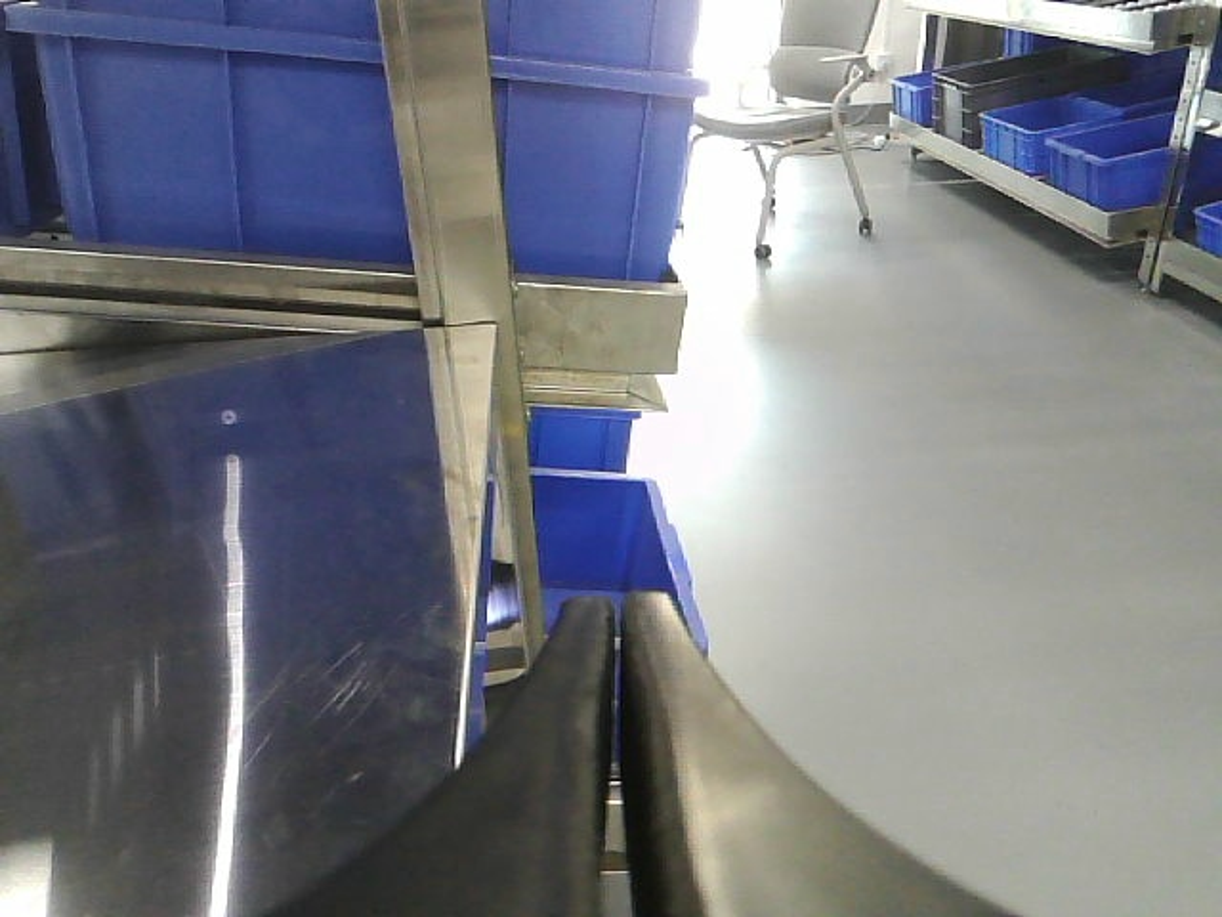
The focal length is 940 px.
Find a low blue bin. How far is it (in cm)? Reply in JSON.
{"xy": [608, 539], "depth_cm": 132.2}
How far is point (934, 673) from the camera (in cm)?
147.3
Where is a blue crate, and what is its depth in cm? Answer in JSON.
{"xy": [1114, 167], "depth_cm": 284.6}
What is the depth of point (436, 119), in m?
0.602
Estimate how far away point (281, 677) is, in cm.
34.8
